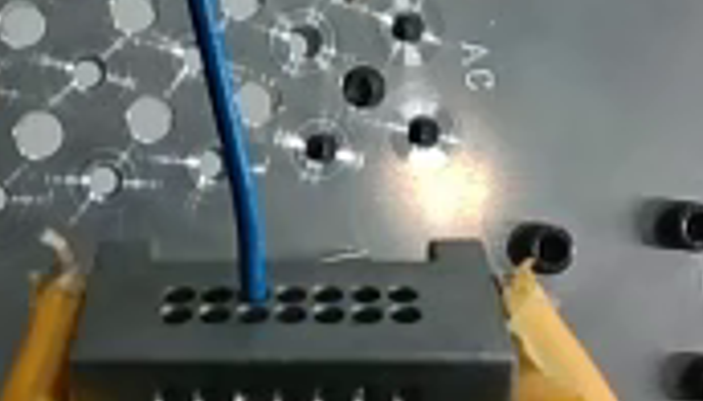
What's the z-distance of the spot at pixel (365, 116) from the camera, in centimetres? Roughly 23.0 cm.
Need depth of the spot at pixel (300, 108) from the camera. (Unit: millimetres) It's about 227 mm away.
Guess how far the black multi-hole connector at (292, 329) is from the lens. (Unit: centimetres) The depth is 11.7 cm.
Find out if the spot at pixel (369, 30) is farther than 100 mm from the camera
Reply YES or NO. YES
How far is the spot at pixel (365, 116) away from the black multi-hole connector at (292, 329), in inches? Around 4.6 in.
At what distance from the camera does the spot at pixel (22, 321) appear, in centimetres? Somewhere near 21.6 cm.
